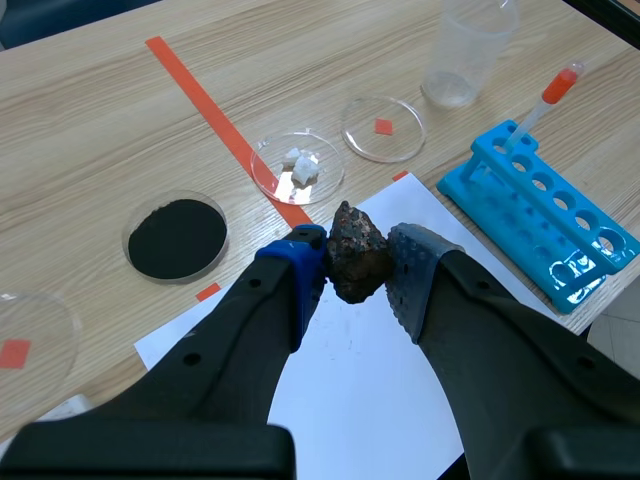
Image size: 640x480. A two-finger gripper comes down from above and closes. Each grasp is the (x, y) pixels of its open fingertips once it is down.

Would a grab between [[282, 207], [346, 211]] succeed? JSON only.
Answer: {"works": false, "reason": "misses"}

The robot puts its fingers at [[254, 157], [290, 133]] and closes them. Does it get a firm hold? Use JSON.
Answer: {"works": false, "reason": "misses"}

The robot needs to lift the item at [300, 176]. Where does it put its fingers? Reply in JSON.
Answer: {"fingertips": [[282, 155], [315, 184]]}

